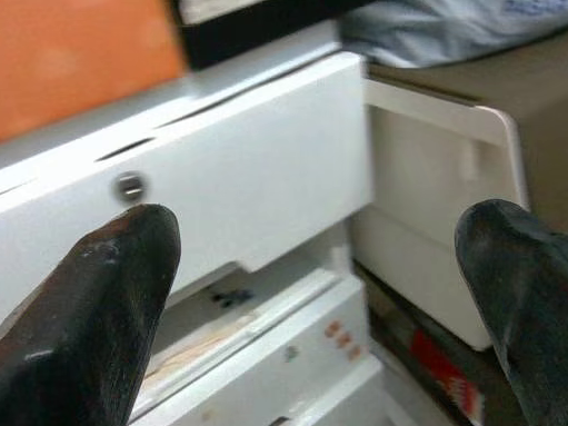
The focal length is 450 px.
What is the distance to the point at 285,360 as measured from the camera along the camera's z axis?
502 mm

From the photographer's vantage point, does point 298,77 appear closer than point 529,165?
No

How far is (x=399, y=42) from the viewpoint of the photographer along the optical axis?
16.22 inches

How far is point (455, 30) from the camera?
0.386 m

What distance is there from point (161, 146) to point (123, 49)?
0.208ft

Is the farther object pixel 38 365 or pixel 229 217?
pixel 229 217

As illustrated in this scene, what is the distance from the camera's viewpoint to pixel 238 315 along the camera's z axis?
516 mm

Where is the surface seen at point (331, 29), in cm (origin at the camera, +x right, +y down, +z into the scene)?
(4.0, -15.2, 37.2)

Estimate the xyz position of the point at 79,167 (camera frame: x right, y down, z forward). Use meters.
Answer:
(-0.128, -0.029, 0.286)

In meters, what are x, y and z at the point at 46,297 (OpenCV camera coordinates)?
(-0.033, 0.012, 0.064)

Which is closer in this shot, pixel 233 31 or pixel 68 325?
pixel 68 325

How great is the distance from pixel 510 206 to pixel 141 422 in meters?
0.438

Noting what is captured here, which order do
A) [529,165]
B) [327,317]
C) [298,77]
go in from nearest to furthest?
1. [529,165]
2. [298,77]
3. [327,317]

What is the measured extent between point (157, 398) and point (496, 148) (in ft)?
1.243

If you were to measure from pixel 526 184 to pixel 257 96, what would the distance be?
19.4cm

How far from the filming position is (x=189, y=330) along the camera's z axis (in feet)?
1.665

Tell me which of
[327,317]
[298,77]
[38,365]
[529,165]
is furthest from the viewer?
[327,317]

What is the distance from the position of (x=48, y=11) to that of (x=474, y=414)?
2.094ft

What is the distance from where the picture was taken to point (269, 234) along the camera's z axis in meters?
0.386

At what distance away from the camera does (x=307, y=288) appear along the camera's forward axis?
1.722 feet

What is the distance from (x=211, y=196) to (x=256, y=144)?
52 mm

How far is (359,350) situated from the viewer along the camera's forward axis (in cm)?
58.1

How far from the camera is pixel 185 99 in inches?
12.69
